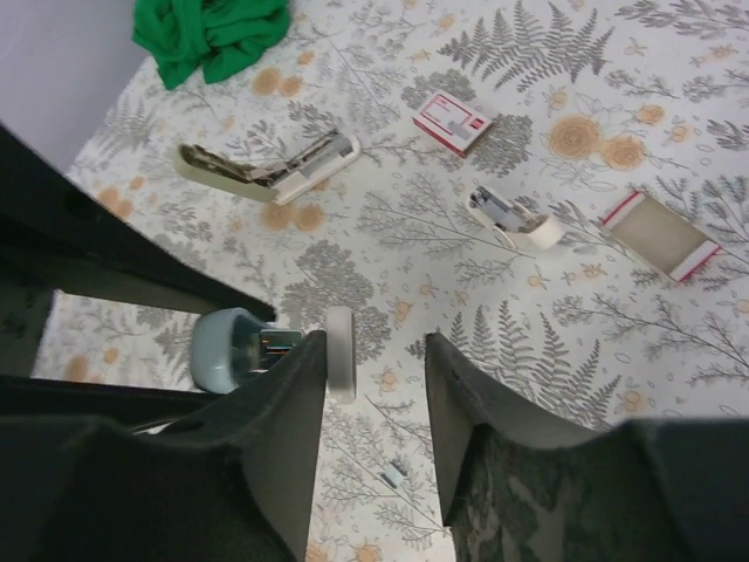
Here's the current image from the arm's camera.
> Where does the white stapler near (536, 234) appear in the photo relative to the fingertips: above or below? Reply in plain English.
In the photo, the white stapler near (536, 234) is above the fingertips.
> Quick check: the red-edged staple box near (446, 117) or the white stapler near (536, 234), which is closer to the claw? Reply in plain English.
It's the white stapler.
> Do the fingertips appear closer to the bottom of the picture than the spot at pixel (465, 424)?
No.
